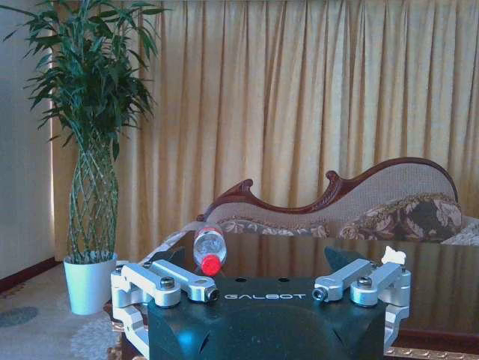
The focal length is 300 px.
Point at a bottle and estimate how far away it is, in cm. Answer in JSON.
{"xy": [208, 247], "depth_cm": 55.3}
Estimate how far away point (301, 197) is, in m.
2.50
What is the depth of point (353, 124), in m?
2.45
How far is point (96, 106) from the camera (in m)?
1.80
